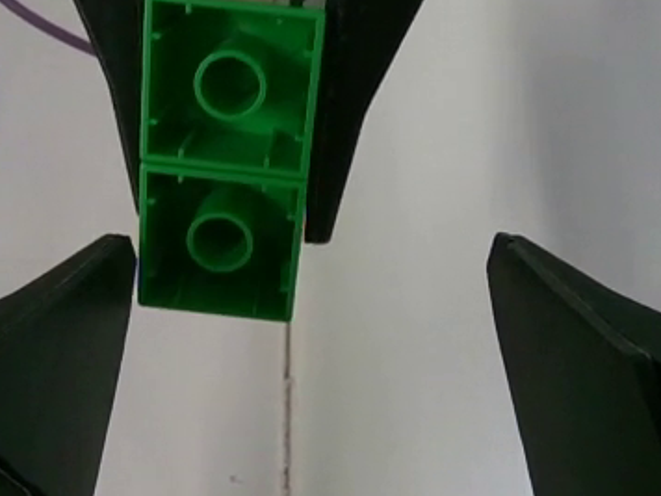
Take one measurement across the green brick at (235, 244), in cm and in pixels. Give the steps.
Real size ≈ 3.2 cm
Opposite edges: (141, 234), (300, 252)
Size in pixels = √((300 - 141)² + (252 - 234)²) = 160 px
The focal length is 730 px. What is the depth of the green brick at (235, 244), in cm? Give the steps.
Depth = focal length × real size / size in pixels = 730 × 3.2 / 160 = 14.6 cm
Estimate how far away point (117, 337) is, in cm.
13.7
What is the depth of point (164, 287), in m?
0.149
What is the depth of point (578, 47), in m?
0.390
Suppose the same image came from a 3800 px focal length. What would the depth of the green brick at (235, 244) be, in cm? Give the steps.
Depth = focal length × real size / size in pixels = 3800 × 3.2 / 160 = 76.0 cm
